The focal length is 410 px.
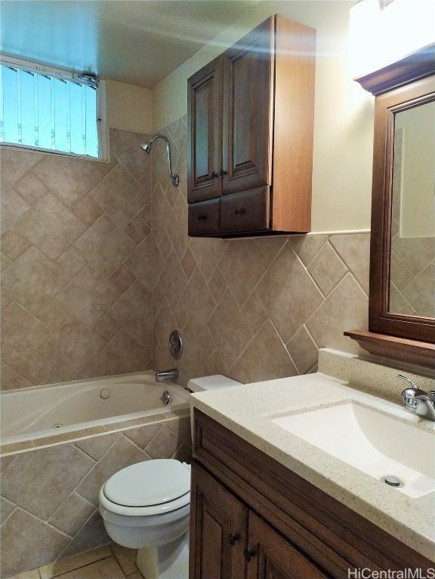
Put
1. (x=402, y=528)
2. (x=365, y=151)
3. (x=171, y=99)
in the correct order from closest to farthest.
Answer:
(x=402, y=528)
(x=365, y=151)
(x=171, y=99)

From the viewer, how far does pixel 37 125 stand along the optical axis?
2.69 m

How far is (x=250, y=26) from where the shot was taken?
78.8 inches

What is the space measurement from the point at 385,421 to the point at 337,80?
47.4 inches

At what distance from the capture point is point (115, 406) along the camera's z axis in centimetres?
286

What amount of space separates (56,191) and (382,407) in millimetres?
2390

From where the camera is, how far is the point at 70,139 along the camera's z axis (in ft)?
9.16

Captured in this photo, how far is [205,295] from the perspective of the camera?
2.39m

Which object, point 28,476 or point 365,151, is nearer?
point 365,151

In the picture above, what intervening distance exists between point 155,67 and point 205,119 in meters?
1.11

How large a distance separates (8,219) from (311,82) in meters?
1.98

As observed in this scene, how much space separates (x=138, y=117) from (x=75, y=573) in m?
2.77

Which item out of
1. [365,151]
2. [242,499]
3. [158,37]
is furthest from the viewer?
[158,37]

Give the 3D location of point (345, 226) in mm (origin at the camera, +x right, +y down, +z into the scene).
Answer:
(465, -229, 1483)

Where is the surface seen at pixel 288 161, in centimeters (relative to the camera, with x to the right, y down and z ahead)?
(27, -48, 154)

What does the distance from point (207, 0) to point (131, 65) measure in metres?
0.87

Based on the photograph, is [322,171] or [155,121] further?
[155,121]

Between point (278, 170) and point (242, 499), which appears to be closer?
point (242, 499)

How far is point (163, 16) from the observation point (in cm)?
204

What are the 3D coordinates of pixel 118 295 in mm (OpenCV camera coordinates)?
(-722, 47, 2967)

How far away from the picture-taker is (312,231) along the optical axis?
5.32 ft

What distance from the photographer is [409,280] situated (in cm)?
125

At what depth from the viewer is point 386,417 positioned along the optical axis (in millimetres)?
1141
